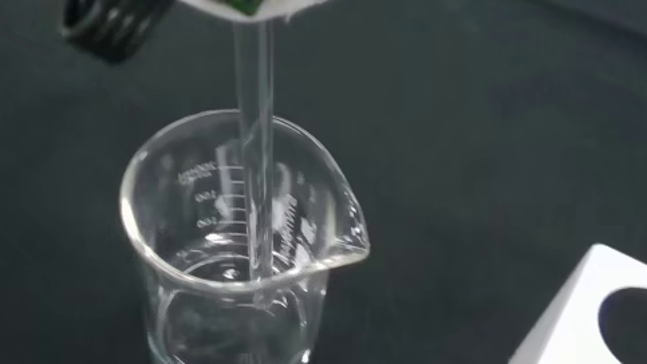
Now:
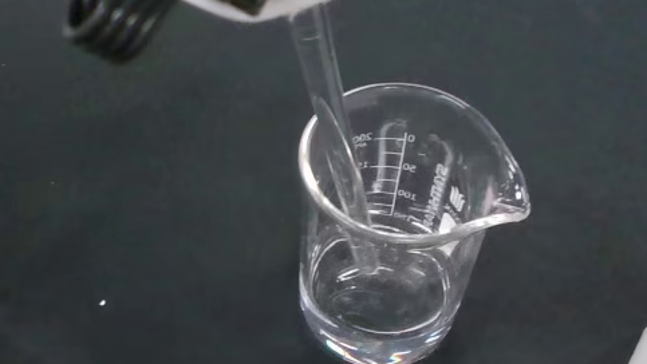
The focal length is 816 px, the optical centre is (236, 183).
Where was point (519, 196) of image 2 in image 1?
[358, 234]
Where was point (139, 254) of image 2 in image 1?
out of view
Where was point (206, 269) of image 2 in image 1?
[51, 307]
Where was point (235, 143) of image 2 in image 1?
[90, 165]
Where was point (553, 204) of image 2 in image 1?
[421, 226]
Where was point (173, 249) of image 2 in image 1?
[15, 286]
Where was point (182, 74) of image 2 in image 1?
[37, 89]
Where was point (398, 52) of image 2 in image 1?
[269, 65]
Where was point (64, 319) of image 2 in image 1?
out of view
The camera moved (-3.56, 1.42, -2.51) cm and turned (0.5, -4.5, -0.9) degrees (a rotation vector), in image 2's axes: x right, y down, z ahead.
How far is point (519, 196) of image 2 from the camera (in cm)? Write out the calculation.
In image 1: (358, 234)
Lens distortion: small
Corrected for the turn = (358, 234) rotated by (-0.5, 4.5, 0.9) degrees = (424, 244)
Shift in x = 424 − 519 = -95 px
Pixels from centre = 424 − 236 = 188 px
Depth = (focal length × move right − pixels from centre × move ahead) ÷ shift = (816 × (-3.56) − 188 × (-2.51)) ÷ (-95) = (-2904.96 − (-471.88)) ÷ (-95) = -2433.08 ÷ (-95) = 25.6 cm
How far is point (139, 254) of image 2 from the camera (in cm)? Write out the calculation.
In image 1: out of view, so can't triangulate
Depth by eye ≈ 36.3 cm
